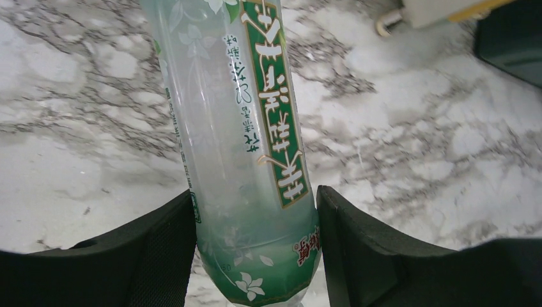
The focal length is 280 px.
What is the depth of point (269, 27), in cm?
11.0
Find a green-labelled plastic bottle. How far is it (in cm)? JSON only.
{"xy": [243, 159], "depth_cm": 10.7}
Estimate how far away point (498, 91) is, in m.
0.40
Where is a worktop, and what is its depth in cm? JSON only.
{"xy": [415, 159], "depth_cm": 34.4}
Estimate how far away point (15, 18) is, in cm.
19.2
